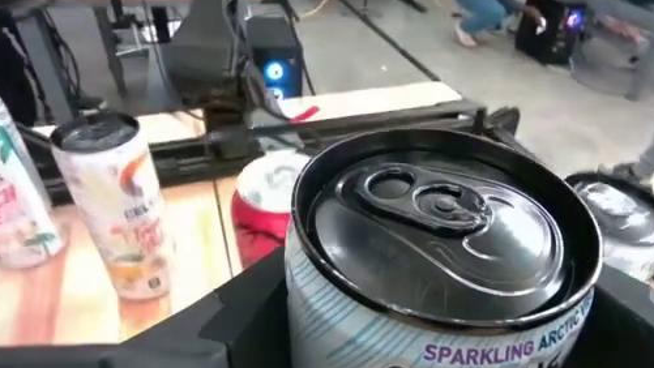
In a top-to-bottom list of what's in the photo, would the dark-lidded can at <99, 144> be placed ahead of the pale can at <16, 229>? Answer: Yes.
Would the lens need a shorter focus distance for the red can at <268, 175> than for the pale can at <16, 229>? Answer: Yes.
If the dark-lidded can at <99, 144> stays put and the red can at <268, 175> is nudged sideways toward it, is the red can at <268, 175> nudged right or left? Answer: Left.
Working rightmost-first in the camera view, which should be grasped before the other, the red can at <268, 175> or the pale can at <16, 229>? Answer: The red can.
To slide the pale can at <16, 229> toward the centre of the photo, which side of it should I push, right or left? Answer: Left.
